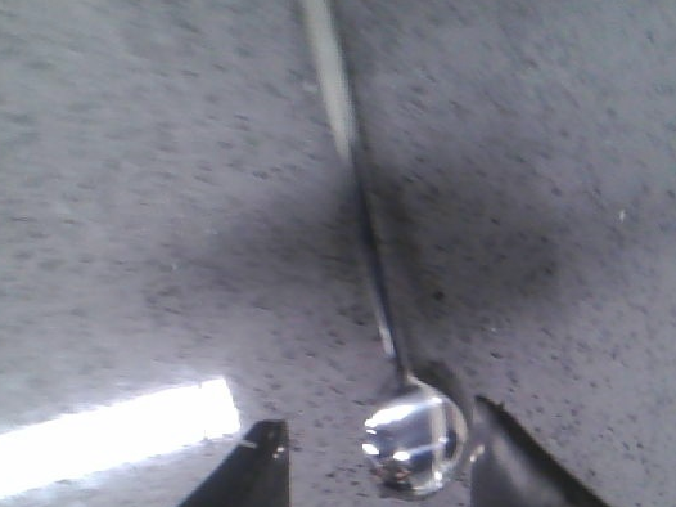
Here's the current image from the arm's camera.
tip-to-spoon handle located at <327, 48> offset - Left 1.9 centimetres, up 7.2 centimetres, forward 12.9 centimetres
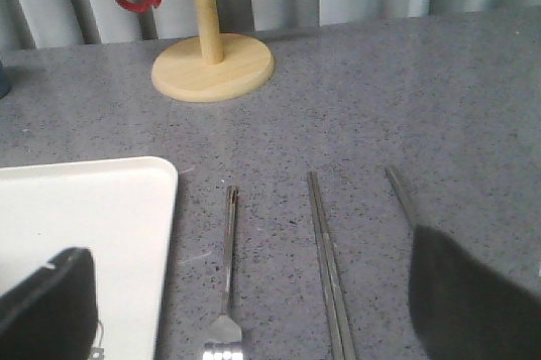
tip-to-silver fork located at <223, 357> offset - Left 1.8 centimetres, down 16.6 centimetres, forward 15.0 centimetres
